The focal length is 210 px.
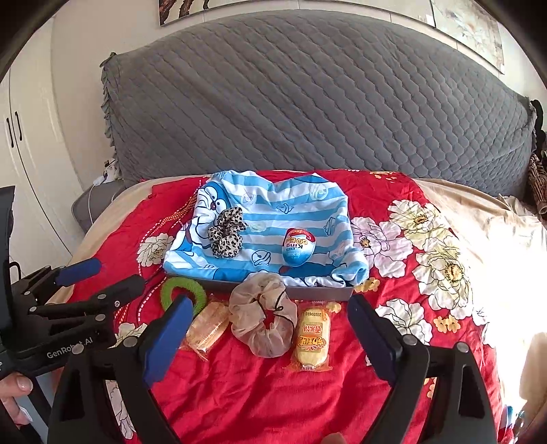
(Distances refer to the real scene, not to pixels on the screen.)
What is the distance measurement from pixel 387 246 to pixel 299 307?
0.20 m

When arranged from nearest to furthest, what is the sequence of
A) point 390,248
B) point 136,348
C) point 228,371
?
point 136,348, point 228,371, point 390,248

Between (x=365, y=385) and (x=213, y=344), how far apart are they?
0.688 feet

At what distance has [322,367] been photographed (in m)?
0.20

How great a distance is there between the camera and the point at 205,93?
0.53m

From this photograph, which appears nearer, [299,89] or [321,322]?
[321,322]

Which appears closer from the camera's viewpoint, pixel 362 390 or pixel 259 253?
pixel 362 390

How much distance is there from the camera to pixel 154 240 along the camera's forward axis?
416 millimetres

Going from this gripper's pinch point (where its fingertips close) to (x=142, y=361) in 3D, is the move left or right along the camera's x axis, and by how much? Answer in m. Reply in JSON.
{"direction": "left", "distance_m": 0.052}

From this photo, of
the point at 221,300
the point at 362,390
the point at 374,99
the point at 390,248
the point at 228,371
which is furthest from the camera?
the point at 374,99

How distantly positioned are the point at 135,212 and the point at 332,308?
550mm

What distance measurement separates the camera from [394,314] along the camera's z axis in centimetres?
24.6

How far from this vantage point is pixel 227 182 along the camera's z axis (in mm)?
425

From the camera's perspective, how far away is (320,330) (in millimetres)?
236

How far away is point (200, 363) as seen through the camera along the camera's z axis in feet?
0.79

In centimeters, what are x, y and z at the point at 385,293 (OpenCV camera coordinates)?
(16.7, 8.0, 26.9)

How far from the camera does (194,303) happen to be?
0.983 feet

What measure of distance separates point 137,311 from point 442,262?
1.794 feet

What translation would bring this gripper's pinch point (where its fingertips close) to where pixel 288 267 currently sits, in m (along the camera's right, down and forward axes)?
(0.025, 0.011, 0.213)

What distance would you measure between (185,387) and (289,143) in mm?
659

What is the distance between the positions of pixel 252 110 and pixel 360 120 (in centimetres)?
33.7

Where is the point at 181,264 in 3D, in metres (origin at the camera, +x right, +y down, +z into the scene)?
(-0.146, 0.041, 0.315)

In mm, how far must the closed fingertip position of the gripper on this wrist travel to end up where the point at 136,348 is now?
87

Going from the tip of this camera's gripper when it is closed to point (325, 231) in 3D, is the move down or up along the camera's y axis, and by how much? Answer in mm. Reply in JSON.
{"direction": "up", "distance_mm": 50}

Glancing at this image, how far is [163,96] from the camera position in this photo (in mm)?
528

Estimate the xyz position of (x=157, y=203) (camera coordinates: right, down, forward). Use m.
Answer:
(-0.319, -0.098, 0.516)

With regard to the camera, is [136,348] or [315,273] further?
[315,273]
